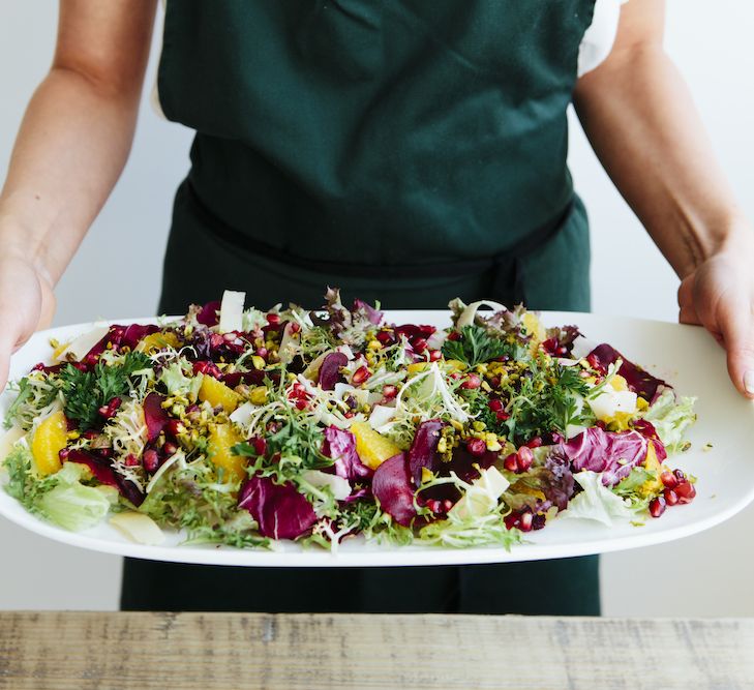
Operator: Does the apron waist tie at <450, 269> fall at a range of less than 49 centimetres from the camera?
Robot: no
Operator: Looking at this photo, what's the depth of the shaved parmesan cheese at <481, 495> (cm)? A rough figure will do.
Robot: 89 centimetres
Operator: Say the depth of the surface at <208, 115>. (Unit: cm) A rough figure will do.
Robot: 109 centimetres
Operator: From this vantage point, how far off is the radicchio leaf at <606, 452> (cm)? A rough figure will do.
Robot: 93 centimetres
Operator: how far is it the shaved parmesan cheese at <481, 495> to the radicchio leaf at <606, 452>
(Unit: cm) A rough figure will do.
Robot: 10 centimetres
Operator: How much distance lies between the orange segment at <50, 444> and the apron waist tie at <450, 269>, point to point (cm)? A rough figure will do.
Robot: 37 centimetres
